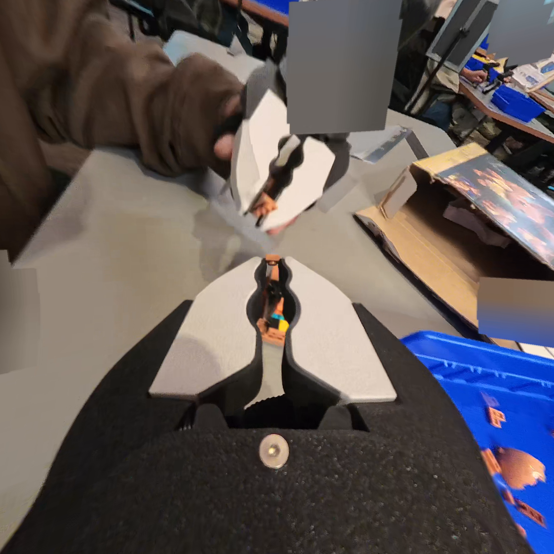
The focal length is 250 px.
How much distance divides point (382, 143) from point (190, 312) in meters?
0.31

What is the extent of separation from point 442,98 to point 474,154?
2082 millimetres

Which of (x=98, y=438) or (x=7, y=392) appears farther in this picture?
(x=7, y=392)

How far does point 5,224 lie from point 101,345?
145 mm

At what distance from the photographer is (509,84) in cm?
205.4

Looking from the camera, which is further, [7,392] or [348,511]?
[7,392]

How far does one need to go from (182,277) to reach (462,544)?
0.23m

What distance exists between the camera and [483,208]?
0.33 m

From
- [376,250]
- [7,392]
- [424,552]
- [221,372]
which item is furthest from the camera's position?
[376,250]

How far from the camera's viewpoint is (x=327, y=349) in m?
0.08

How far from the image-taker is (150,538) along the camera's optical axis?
0.128 ft

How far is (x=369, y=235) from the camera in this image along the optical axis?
0.36m

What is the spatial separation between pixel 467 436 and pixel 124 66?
369mm

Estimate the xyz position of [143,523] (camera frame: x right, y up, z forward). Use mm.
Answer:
(-22, -40, 40)

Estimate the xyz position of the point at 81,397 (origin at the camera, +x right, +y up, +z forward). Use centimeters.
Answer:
(-13.2, -8.2, 16.8)

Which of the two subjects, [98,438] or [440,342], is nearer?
[98,438]

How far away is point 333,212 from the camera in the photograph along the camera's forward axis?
1.205 ft

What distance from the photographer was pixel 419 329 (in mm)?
295

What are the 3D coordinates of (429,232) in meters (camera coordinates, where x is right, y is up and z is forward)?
(0.250, 0.072, 0.411)

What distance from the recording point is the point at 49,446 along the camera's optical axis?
151 millimetres

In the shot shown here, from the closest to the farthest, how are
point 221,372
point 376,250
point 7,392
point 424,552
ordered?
point 424,552 → point 221,372 → point 7,392 → point 376,250

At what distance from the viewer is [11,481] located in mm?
139

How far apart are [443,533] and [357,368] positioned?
0.04m
